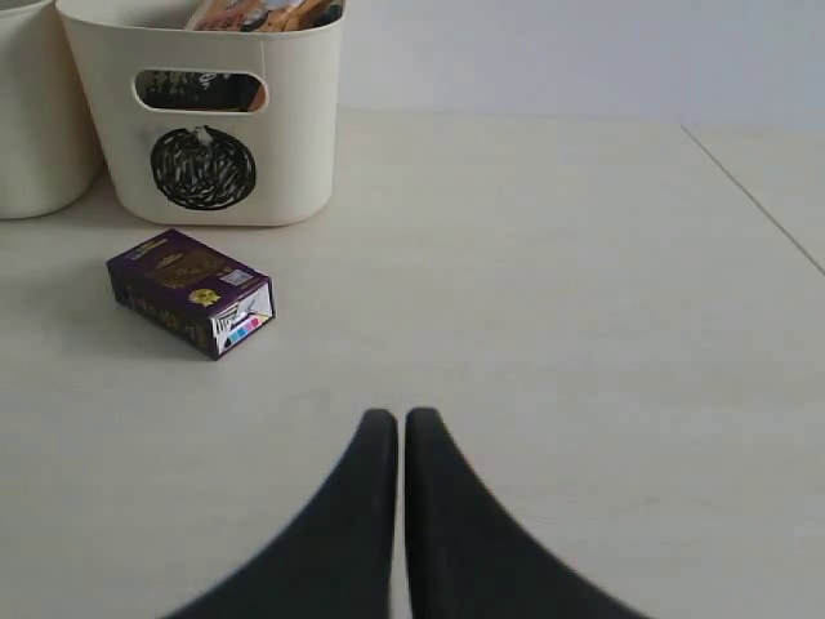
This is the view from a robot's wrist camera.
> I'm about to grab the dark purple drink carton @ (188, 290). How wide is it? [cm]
Approx. 5.5 cm
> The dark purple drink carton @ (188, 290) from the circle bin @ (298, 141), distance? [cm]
Approx. 13.2 cm
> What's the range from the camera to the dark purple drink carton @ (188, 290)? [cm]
Approx. 36.4 cm
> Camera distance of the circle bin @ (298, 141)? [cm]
Approx. 43.3 cm
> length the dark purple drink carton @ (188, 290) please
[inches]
Approx. 3.7 in
